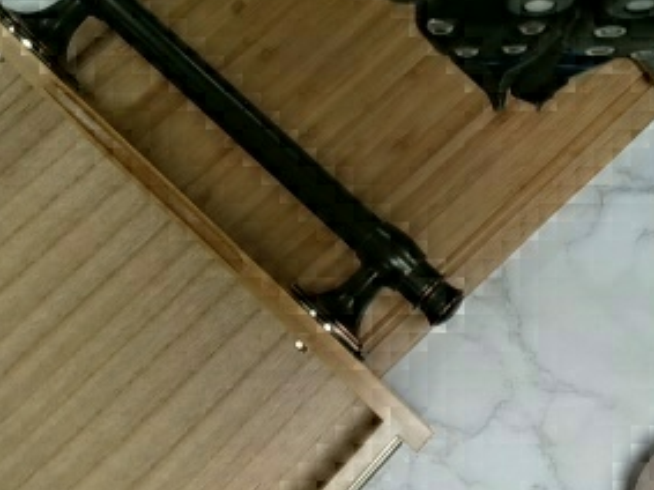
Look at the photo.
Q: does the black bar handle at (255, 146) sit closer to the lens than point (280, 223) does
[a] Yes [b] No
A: a
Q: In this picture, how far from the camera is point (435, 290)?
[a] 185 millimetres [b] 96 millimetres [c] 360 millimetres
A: c
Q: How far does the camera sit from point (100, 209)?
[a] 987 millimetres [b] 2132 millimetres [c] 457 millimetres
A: c
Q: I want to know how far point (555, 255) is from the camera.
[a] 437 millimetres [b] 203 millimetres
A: a
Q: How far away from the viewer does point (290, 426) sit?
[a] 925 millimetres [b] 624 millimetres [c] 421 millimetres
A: c
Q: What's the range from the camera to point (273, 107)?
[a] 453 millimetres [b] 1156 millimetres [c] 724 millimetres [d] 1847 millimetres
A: a
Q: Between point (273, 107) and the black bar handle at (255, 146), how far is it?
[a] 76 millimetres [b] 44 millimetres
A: a
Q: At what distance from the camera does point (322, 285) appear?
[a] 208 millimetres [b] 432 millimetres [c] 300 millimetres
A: b
